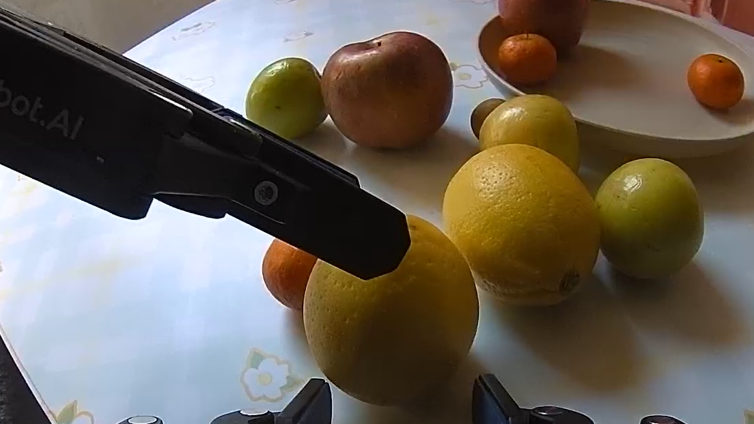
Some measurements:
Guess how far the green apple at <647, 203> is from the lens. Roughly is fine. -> About 0.17m.
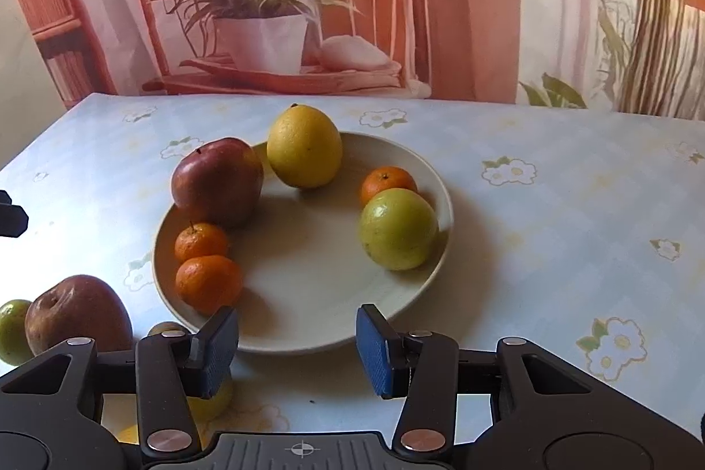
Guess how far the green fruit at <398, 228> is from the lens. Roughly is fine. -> About 0.23m.
